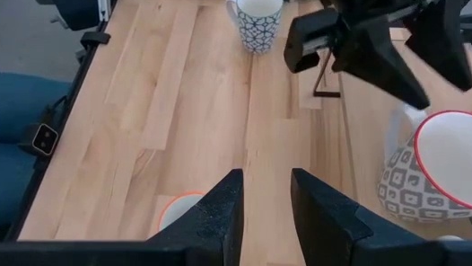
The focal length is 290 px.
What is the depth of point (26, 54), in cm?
169.6
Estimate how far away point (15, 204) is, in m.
0.597
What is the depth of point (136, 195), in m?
0.469
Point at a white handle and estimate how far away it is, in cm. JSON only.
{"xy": [231, 0], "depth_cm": 54.6}
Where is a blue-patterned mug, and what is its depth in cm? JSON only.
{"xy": [254, 6], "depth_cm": 55.5}
